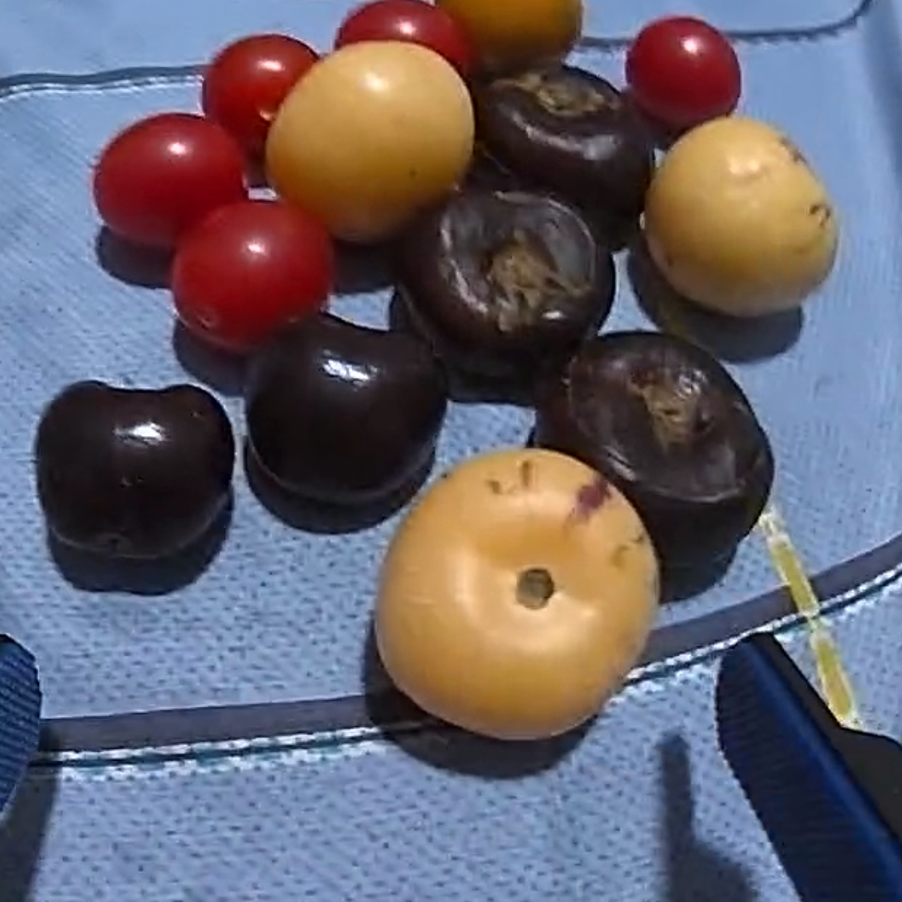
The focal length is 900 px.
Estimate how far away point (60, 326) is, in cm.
17.3
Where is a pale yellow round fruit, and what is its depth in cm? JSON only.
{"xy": [376, 131], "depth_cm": 15.9}
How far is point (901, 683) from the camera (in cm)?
13.6
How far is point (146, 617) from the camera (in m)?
0.14
